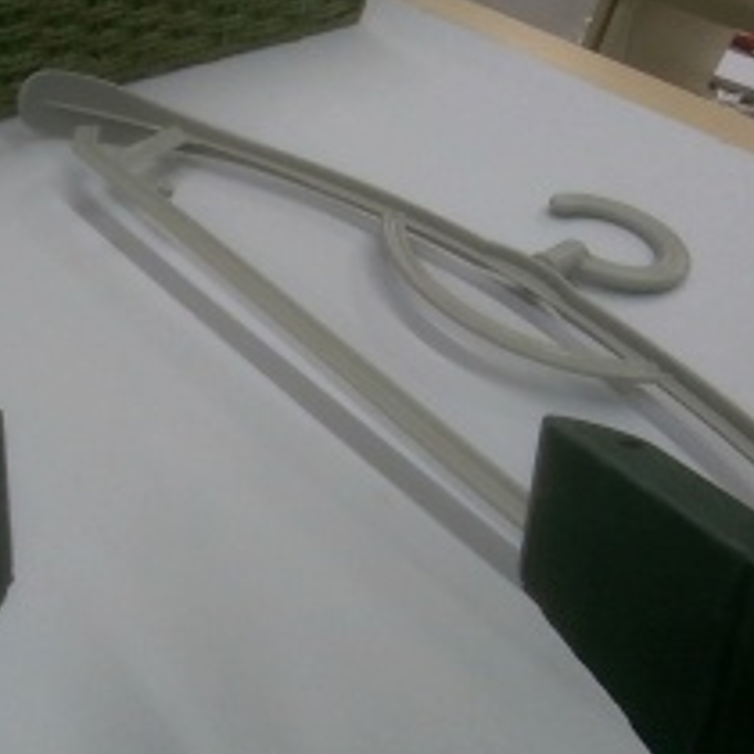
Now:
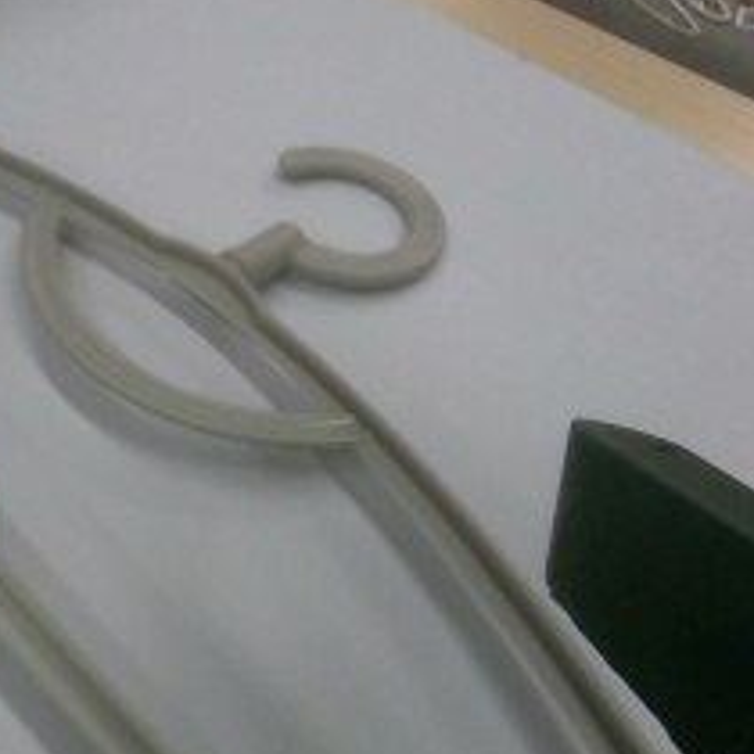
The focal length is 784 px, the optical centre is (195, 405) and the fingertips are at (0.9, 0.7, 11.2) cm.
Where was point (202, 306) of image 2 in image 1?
[519, 292]
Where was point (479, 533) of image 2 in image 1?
out of view
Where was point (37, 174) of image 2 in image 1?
[383, 196]
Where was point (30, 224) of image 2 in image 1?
[382, 229]
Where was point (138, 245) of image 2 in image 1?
[466, 248]
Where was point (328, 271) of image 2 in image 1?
[608, 275]
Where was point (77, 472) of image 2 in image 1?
[451, 390]
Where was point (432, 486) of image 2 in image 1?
[726, 408]
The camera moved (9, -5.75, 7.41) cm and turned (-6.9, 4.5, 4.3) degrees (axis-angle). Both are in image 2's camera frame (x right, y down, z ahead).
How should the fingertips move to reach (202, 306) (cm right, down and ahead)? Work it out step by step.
Same point in image 1: (519, 292)
Lens distortion: small
Without the rotation = (519, 292) rotated by (6.9, -4.5, -4.3) degrees = (444, 176)
Disparity in x = 444 - 202 = 242 px
Pixels from centre = 444 - 195 = 249 px
Depth = (focal length * move right - pixels from centre * move ahead) / disparity = (784 * 9 - 249 * 7.41) / 242 = (7056 - 1845.09) / 242 = 5210.91 / 242 = 21.5 cm
Right of the camera = (x - centre x) * depth / focal length = (202 - 195) * 21.5 / 784 = 0.2 cm
Down from the camera = (y - centre y) * depth / focal length = (306 - 405) * 21.5 / 784 = -2.7 cm
From the fingertips = (right, down, depth) - fingertips = (0.2, -2.7, 21.5) - (0.9, 0.7, 11.2) = (-0.7, -3.4, 10.3) cm
Between the fingers? no
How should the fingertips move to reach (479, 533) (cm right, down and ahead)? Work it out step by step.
Same point in image 1: out of view, so can't triangulate
Depth ≈ 16.8 cm
Right of the camera = (x - centre x) * depth / focal length = (479 - 195) * 16.8 / 784 = 6.1 cm
Down from the camera = (y - centre y) * depth / focal length = (533 - 405) * 16.8 / 784 = 2.7 cm
From the fingertips = (right, down, depth) - fingertips = (6.1, 2.7, 16.8) - (0.9, 0.7, 11.2) = (5.2, 2.0, 5.6) cm
Between the fingers? no
